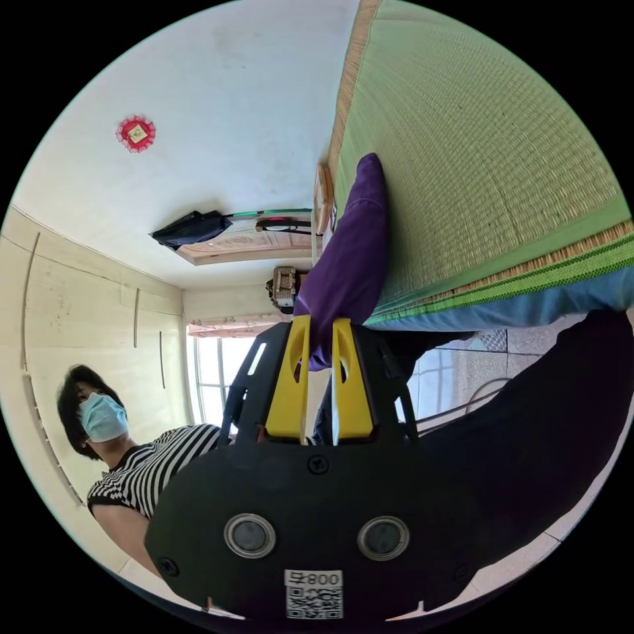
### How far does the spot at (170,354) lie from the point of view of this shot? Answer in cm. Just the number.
317.4

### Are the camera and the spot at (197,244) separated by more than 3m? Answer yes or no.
no

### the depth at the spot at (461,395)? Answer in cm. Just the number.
87.9

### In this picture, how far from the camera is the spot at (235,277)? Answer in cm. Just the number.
325.6

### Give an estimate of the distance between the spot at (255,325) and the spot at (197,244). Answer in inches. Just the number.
79.7

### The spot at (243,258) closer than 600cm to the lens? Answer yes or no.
yes

